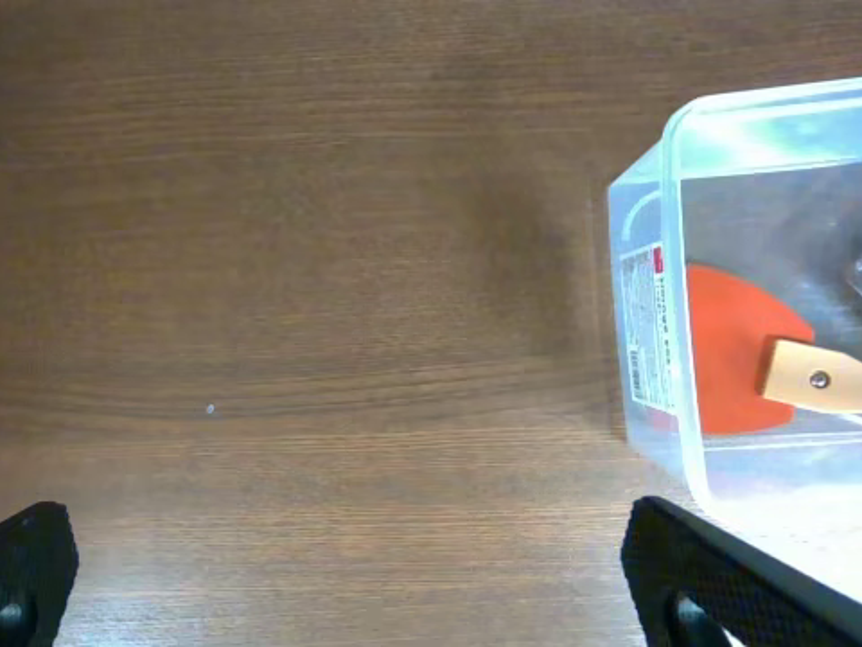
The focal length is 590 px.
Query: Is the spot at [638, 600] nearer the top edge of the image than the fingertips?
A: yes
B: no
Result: B: no
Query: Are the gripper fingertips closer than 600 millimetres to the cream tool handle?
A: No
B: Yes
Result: B: Yes
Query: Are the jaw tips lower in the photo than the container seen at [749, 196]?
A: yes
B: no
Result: A: yes
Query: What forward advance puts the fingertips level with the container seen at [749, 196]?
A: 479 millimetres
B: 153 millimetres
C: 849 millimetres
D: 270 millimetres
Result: D: 270 millimetres
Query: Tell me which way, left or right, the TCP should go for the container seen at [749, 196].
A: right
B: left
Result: A: right
